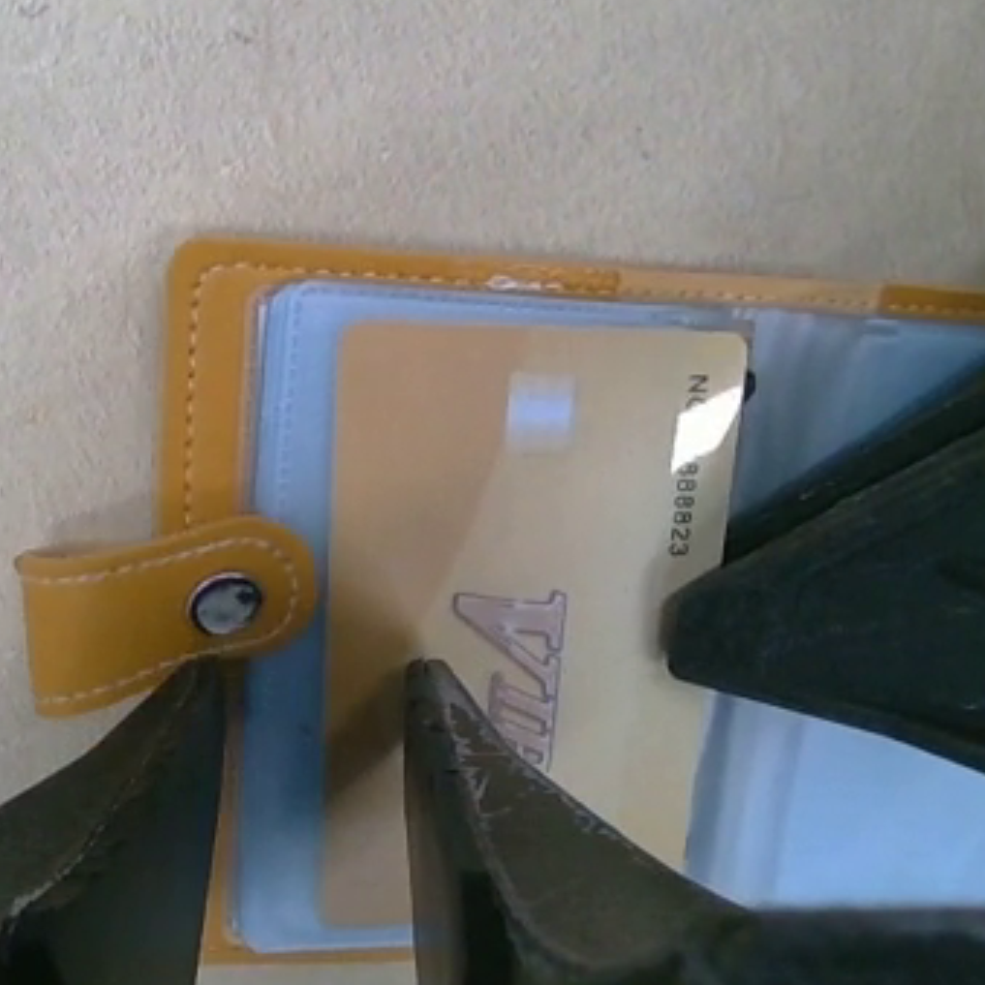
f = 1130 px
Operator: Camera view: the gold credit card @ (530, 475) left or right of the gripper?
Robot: Going by the photo, right.
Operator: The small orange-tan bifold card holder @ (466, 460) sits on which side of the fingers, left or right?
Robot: I'm going with right.
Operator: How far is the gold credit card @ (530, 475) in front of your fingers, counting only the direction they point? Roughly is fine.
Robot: About 2 centimetres, forward only.
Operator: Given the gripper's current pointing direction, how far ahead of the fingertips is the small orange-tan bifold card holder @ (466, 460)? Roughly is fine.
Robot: Looks like 2 centimetres.
